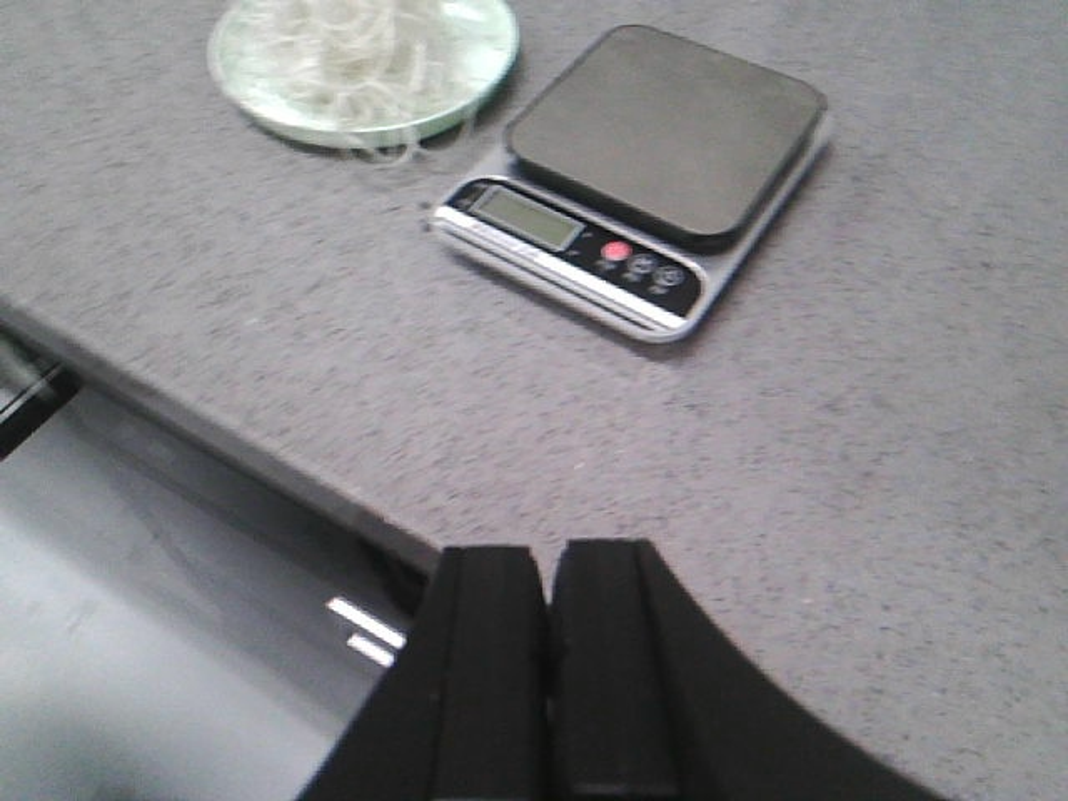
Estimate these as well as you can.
I'd like to know the width of the scale. Use a full sentence.
=> The scale measures 14.2 cm across.
How far away from the viewer does the scale sit? Use a full sentence.
=> Measured from the camera, the scale is 40.8 cm away.
